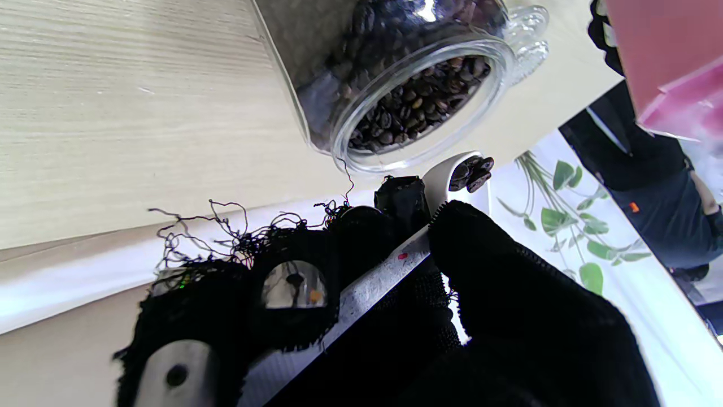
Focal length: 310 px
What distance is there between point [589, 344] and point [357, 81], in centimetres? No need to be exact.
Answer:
11
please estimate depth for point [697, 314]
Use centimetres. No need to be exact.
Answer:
79
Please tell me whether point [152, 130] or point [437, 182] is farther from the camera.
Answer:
point [152, 130]
